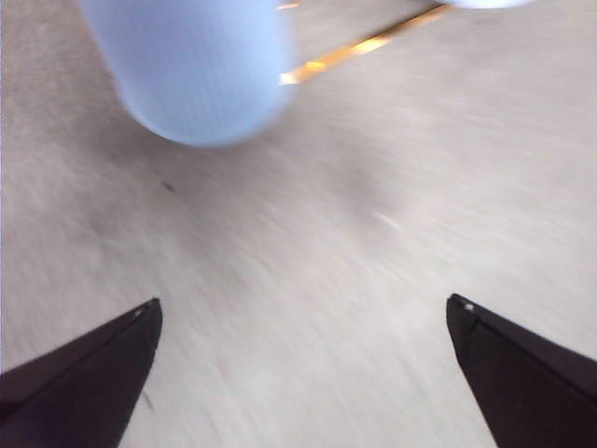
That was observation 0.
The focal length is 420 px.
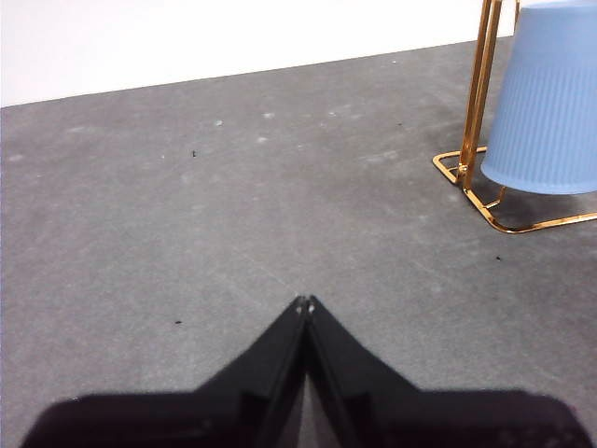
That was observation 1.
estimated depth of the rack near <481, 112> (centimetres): 33
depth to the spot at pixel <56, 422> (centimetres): 5
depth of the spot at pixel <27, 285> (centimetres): 31
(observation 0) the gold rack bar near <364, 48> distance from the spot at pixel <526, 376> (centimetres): 23
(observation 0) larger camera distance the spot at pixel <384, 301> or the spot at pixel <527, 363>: spot at pixel <384, 301>
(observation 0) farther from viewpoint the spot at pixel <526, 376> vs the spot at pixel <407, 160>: spot at pixel <407, 160>
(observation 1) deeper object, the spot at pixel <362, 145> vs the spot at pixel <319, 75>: spot at pixel <319, 75>
